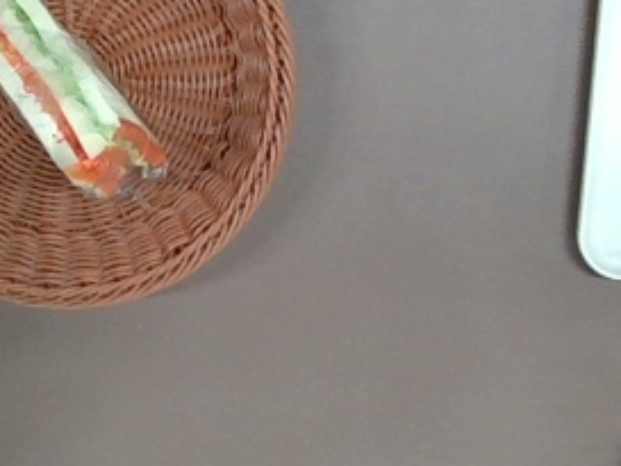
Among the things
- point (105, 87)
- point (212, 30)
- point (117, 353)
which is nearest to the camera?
point (105, 87)

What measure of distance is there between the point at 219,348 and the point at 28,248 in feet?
0.512

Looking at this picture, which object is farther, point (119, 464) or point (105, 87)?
point (119, 464)

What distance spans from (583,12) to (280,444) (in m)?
0.372

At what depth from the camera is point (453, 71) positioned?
23.94 inches

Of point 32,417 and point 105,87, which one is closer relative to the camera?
point 105,87

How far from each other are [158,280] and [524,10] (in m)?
0.303

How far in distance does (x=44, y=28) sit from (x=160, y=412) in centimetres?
29.6

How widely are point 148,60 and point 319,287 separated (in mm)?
201

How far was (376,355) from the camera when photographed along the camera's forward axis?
25.85 inches

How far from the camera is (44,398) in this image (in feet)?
2.100

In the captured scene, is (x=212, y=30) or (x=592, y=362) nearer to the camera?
(x=212, y=30)

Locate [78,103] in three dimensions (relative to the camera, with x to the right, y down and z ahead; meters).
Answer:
(-0.130, -0.072, 0.479)

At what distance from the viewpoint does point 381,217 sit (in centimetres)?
63.0

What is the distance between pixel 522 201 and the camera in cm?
63.7

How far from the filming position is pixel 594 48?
61.3 centimetres

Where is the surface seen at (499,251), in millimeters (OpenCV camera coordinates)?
(130, 12, 645)

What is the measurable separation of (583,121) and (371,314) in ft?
0.648

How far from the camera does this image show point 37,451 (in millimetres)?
650

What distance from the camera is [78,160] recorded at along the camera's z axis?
0.471 metres

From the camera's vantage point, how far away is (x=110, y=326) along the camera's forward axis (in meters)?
0.630

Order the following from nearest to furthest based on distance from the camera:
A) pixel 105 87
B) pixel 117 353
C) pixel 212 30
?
1. pixel 105 87
2. pixel 212 30
3. pixel 117 353

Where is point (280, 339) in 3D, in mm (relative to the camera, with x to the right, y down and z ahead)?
(-23, 76, 646)
